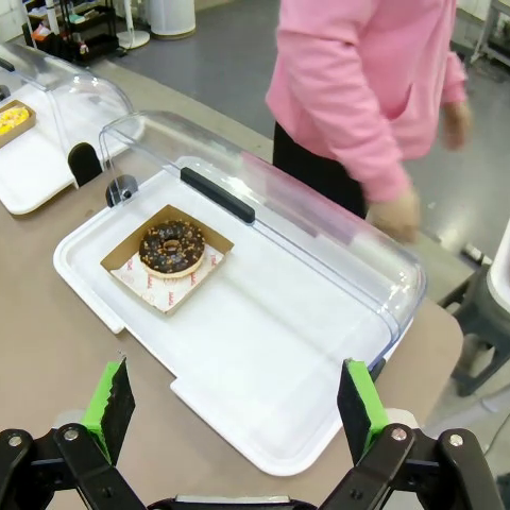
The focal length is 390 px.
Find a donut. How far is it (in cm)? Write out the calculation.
Location: (173, 244)
Opposite edges: (139, 249), (204, 249)
Size in pixels = 204 − 139 = 65 px
Real size ≈ 9.3 cm
Distance = focal length × real size / size in pixels = 390 × 9.3 / 65 = 55.8 cm
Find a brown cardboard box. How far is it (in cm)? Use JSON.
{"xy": [123, 252], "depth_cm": 53.8}
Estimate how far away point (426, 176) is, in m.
2.01
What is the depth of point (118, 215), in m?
0.58
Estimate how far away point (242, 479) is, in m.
0.39
